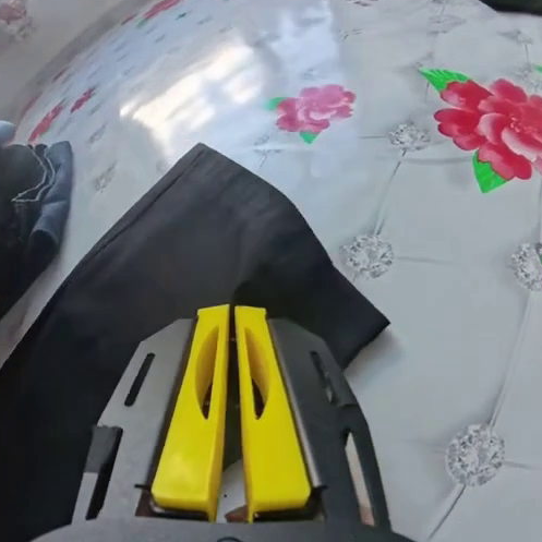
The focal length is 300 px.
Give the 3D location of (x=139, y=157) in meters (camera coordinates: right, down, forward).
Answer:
(-0.177, -0.163, 0.388)

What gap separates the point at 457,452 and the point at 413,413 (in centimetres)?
3.8

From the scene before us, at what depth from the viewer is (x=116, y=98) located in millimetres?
533

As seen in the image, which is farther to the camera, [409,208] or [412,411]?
[409,208]

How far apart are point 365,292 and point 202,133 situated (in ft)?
0.912

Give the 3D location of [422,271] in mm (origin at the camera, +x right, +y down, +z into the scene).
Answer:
(107, -2, 207)

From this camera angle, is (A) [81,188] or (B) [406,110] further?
(A) [81,188]

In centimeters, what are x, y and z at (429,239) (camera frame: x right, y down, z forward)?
(11.7, -2.6, 21.5)

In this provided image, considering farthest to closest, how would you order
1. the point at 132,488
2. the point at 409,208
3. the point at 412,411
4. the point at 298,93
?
the point at 298,93, the point at 409,208, the point at 412,411, the point at 132,488

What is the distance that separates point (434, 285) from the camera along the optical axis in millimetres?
200

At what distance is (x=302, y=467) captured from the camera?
61 millimetres

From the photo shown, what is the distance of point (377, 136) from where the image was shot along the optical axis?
10.68 inches

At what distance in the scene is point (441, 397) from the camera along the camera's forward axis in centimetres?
16.7

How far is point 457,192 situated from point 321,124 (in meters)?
0.148

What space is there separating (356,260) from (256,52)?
0.386m

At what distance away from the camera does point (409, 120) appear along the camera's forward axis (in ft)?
0.886

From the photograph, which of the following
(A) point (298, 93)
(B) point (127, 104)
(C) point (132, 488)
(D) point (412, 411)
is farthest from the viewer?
(B) point (127, 104)

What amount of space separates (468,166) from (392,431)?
8.58 inches

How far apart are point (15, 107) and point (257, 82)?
4.677 feet

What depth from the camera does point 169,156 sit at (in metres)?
0.360

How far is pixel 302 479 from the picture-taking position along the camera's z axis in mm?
58

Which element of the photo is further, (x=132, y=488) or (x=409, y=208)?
(x=409, y=208)

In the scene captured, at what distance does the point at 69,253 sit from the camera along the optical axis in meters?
0.356
